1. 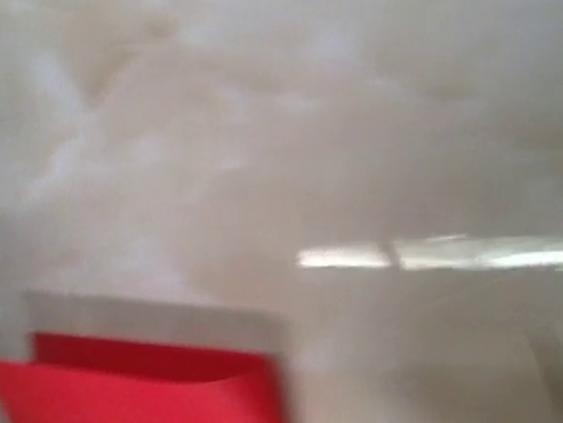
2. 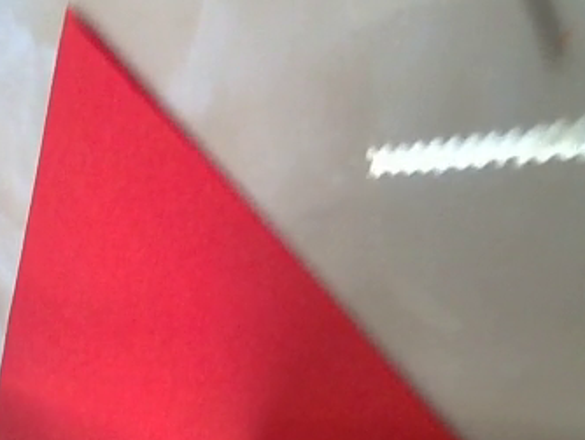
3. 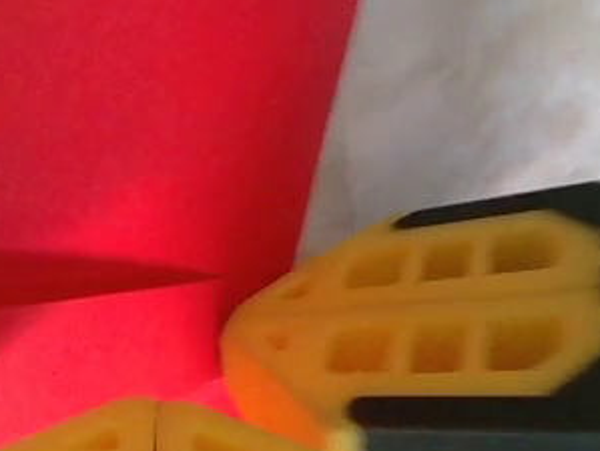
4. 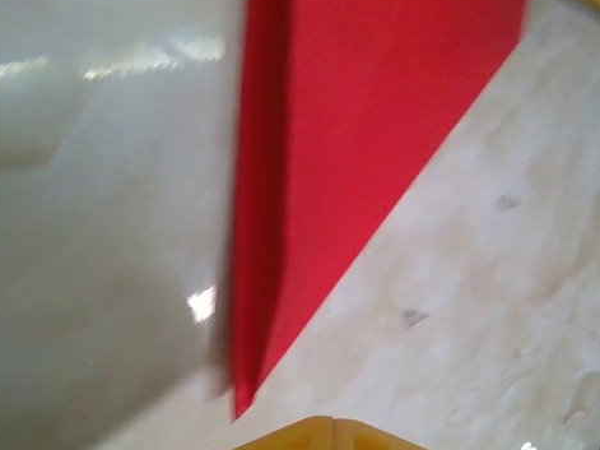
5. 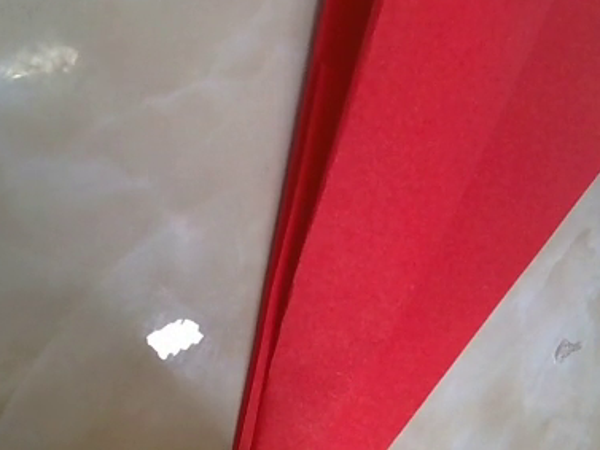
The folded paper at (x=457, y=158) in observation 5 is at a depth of 0.111 m.
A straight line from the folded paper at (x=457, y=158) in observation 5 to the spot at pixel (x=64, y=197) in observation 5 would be 0.070 m long.
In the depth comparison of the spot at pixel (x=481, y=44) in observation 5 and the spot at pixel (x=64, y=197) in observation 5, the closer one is the spot at pixel (x=64, y=197) in observation 5.
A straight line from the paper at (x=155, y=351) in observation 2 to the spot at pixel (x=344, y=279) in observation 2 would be 0.039 m long.
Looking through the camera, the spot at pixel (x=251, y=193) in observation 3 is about 0.140 m away.
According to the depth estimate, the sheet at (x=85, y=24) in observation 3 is 0.104 m from the camera.
